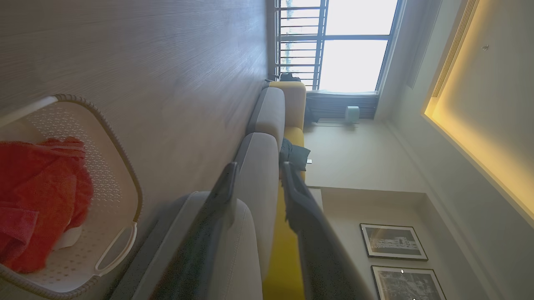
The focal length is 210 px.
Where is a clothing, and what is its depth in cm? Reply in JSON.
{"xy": [37, 187], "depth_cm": 31.6}
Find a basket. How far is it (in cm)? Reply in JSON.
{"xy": [124, 166], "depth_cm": 41.5}
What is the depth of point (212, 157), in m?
1.27
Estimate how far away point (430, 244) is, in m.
2.33
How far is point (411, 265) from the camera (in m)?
2.14
